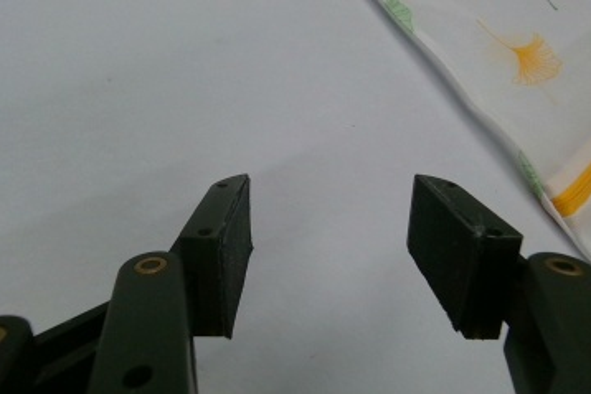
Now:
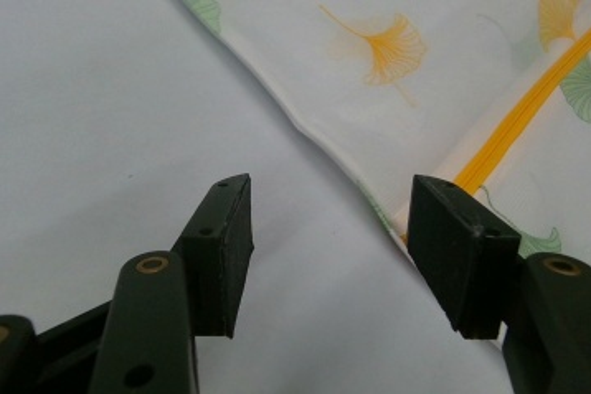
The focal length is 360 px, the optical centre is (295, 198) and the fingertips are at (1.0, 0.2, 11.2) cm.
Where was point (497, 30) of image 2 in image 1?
out of view
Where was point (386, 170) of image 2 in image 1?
[538, 146]
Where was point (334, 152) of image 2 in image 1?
[497, 129]
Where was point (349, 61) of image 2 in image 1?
[500, 65]
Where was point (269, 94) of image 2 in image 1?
[446, 81]
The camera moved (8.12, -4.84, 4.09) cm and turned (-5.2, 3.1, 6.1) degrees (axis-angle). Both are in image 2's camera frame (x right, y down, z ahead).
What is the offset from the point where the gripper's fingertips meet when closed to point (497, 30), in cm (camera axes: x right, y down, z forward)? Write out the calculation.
Same point in image 1: out of view, so can't triangulate
Depth ≈ 21.5 cm
Right of the camera ≈ 12.2 cm
Down from the camera ≈ -10.2 cm
Offset = (right, down, depth) - fingertips = (12.2, -10.2, 21.5) - (1.0, 0.2, 11.2) = (11.2, -10.4, 10.3) cm
Between the fingers? no
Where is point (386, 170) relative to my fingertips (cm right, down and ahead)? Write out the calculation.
Same point in image 1: (538, 146)
Lens distortion: small
Corrected for the turn = (538, 146) rotated by (5.2, -3.1, -6.1) degrees = (507, 90)
Disparity in x = 507 - 386 = 121 px
Pixels from centre = 507 - 295 = 212 px
Depth = (focal length · move right - pixels from centre · move ahead) / disparity = (360 · 8.12 - 212 · 4.09) / 121 = (2923.2 - 867.08) / 121 = 2056.12 / 121 = 17.0 cm
Right of the camera = (x - centre x) · depth / focal length = (386 - 295) · 17.0 / 360 = 4.3 cm
Down from the camera = (y - centre y) · depth / focal length = (170 - 198) · 17.0 / 360 = -1.3 cm
Offset = (right, down, depth) - fingertips = (4.3, -1.3, 17.0) - (1.0, 0.2, 11.2) = (3.3, -1.5, 5.8) cm
Between the fingers? no
